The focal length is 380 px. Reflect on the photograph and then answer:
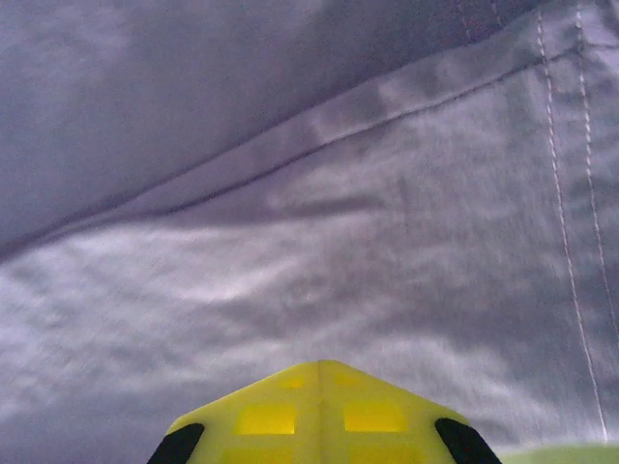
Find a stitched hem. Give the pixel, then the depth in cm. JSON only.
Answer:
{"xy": [571, 243], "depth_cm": 9.7}

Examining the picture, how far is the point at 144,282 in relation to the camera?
0.401ft

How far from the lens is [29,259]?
126mm

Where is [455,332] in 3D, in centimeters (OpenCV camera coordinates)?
(4.2, 2.9, 11.1)

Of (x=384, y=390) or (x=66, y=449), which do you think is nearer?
(x=384, y=390)

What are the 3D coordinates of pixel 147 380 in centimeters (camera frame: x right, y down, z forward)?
(-6.0, 5.4, 13.7)

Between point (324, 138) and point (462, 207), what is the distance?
0.04 metres

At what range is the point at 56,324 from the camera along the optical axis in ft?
0.44

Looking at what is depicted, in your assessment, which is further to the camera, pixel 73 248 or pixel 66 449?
pixel 66 449

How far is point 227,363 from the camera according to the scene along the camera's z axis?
128mm

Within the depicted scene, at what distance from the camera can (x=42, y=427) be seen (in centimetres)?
15.6

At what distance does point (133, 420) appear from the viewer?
0.477 feet

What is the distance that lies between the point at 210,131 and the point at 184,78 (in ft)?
0.05

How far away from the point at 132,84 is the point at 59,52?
0.02m

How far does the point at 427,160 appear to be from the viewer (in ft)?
0.31

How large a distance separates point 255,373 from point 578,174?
11.1 cm

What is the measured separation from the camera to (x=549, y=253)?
3.89 inches

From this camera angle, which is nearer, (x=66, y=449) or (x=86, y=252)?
(x=86, y=252)
